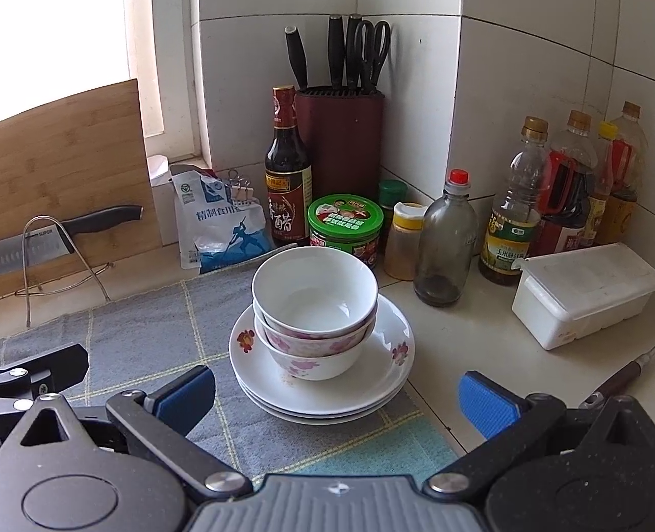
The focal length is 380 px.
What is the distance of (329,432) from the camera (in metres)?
0.323

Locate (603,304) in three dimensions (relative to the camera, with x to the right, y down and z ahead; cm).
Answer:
(31.9, 4.2, 35.5)

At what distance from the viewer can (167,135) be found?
0.603 m

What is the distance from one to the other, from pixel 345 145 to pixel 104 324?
1.369 ft

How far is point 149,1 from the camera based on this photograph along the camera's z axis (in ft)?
1.528

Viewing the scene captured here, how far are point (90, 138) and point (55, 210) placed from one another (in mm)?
110

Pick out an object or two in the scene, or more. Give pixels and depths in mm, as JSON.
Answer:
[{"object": "grey checked cloth", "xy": [158, 322], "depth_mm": 446}]

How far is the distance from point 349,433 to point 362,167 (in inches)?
15.19

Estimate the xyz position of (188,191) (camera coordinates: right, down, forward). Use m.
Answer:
(-0.204, -0.111, 0.527)

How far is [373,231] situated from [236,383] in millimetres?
252

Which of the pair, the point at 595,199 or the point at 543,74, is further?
the point at 595,199

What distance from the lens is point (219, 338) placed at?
0.425m

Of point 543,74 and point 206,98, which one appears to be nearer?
point 543,74

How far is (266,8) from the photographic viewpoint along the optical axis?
0.469 meters

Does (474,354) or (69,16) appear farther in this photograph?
(69,16)

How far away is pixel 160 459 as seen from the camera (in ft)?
0.200

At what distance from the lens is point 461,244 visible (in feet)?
1.368

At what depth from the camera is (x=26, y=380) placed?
102 mm
